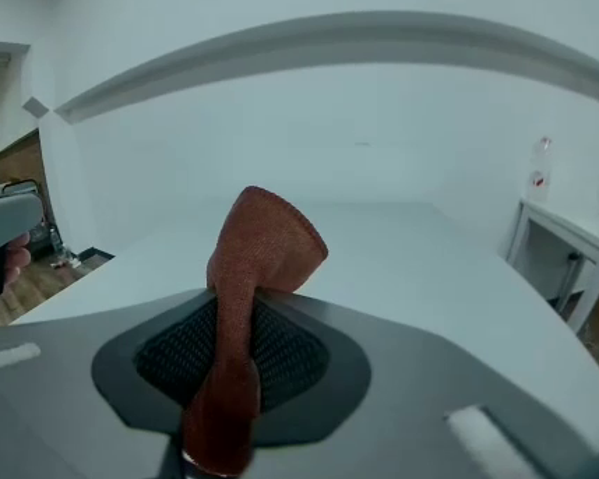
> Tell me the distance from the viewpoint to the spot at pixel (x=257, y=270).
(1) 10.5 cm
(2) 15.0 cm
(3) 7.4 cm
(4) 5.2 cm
1
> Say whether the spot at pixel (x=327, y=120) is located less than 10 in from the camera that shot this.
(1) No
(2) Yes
1
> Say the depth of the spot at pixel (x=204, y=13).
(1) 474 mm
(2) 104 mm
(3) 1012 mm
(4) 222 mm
1
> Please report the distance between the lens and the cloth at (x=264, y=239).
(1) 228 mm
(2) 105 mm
2
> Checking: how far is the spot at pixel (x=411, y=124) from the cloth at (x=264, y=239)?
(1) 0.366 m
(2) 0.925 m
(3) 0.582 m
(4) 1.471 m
2
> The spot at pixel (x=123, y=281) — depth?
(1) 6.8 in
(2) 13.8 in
2
